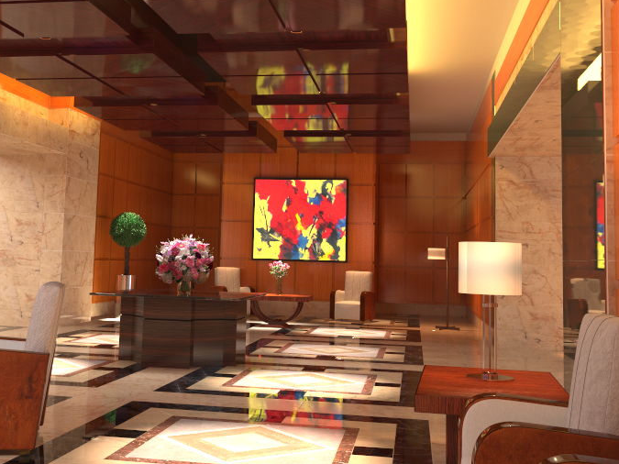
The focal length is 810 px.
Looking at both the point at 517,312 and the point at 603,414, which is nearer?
the point at 603,414

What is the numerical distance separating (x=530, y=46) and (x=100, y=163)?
9113 mm

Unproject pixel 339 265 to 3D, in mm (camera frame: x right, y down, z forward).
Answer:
(615, 681, 16897)

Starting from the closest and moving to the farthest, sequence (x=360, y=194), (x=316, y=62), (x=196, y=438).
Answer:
1. (x=196, y=438)
2. (x=316, y=62)
3. (x=360, y=194)

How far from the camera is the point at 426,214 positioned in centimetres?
1888

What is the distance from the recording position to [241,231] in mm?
17174

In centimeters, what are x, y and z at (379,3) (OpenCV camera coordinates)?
(58, -189, 667)

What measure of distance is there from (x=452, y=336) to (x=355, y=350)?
10.6ft

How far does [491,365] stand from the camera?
9.70 m

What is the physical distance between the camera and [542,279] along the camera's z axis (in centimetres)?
1180

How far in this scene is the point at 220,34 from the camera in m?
7.99

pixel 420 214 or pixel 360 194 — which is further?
pixel 420 214

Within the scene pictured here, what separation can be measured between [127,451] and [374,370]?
4.46 m

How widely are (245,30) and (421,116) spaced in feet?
32.3

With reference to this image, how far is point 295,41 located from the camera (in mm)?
8232

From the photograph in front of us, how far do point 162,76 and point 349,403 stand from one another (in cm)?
476

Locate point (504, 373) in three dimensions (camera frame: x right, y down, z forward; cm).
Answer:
(111, 80, 479)

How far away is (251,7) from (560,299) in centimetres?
697

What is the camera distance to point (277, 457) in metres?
4.84

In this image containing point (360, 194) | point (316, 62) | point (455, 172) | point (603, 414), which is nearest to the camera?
point (603, 414)

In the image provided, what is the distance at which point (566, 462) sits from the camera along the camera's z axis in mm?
2443

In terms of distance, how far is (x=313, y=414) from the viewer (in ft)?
20.3

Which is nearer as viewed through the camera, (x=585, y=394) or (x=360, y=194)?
(x=585, y=394)
